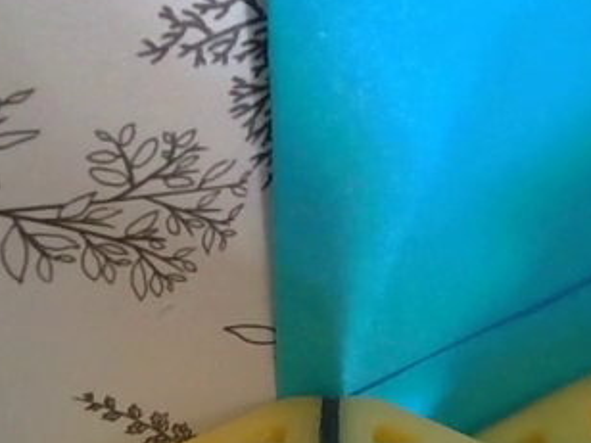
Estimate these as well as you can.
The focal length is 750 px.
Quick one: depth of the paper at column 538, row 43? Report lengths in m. approximately 0.088 metres
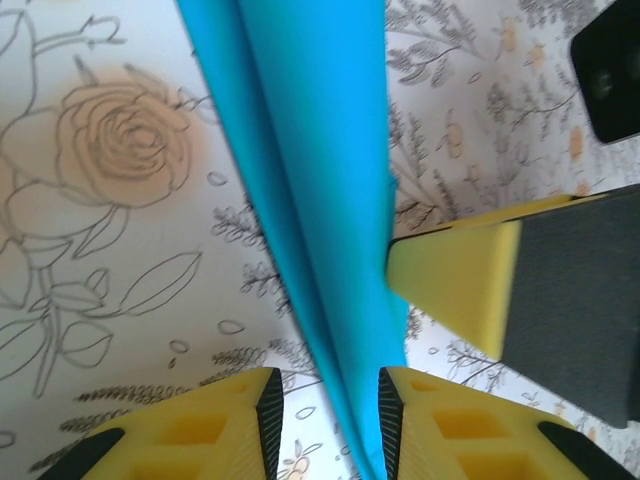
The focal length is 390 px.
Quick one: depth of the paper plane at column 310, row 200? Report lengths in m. approximately 0.103 metres
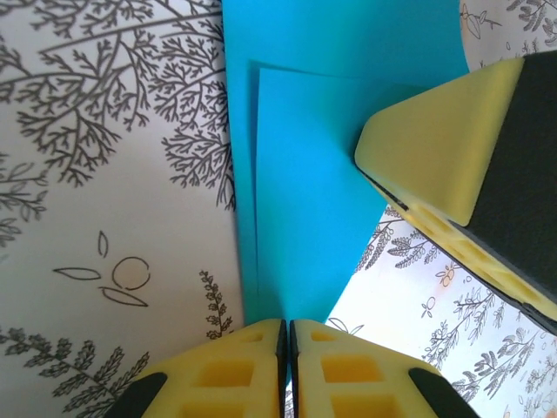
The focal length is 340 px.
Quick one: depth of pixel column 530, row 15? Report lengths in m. approximately 0.155 metres
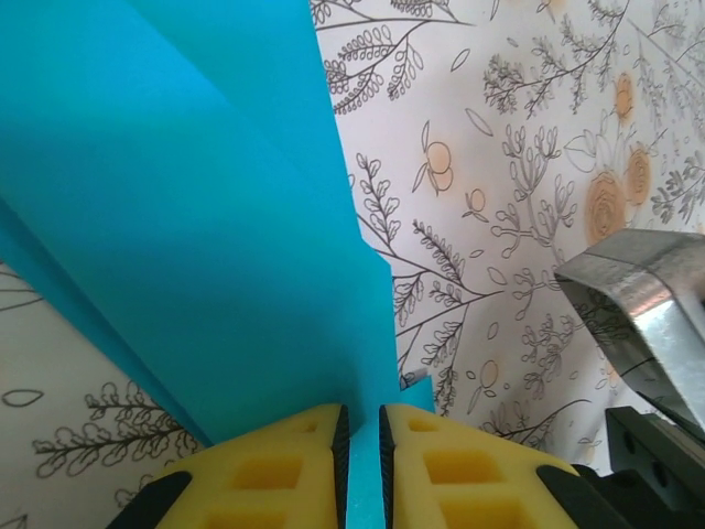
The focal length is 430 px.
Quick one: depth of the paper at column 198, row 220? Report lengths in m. approximately 0.074 metres
